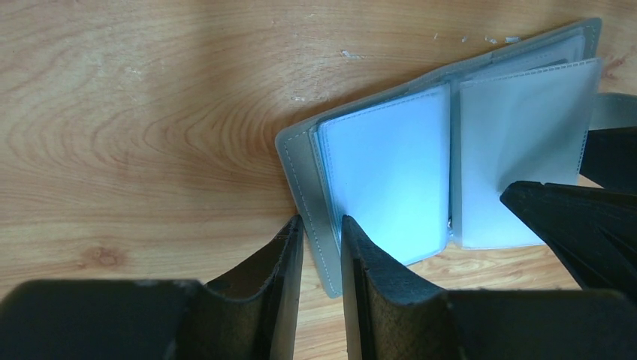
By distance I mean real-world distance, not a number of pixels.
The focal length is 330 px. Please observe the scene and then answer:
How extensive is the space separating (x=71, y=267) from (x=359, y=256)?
0.375 feet

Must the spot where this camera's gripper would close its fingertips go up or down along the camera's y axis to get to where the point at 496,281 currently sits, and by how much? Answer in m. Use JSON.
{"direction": "down", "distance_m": 0.054}

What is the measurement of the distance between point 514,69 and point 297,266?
12.5 cm

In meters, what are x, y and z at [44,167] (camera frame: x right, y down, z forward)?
(-0.094, -0.005, 0.108)

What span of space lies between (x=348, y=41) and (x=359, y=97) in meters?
0.022

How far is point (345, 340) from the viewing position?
206 millimetres

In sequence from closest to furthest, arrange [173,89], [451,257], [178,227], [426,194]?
[173,89], [178,227], [426,194], [451,257]

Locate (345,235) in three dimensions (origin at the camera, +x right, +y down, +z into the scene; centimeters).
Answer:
(0.8, 1.9, 12.1)

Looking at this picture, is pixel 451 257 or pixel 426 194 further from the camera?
pixel 451 257

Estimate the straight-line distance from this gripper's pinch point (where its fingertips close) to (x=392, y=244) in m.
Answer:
0.042

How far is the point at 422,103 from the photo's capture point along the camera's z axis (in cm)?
13.3

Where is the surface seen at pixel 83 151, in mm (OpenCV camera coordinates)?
(-82, -11, 109)

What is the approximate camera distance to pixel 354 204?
0.147 metres

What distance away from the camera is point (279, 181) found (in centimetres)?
13.9

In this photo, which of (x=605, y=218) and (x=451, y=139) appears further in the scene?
(x=451, y=139)

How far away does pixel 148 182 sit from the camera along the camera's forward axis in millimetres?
121

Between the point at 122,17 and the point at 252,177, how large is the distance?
68mm

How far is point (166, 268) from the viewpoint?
140 mm

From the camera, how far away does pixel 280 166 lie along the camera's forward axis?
0.136 metres

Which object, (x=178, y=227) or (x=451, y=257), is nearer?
(x=178, y=227)

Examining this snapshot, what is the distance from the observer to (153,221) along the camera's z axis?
12.9cm

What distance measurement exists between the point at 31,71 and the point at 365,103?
10.9 centimetres

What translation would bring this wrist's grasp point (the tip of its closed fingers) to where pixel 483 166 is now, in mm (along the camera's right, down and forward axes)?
(76, -25, 2)

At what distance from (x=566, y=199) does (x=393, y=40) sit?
0.090 m

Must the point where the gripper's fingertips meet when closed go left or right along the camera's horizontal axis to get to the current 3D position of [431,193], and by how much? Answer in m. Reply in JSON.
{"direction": "right", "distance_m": 0.053}

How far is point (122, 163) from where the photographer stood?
115 millimetres

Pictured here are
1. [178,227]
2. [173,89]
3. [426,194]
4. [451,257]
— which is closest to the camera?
[173,89]
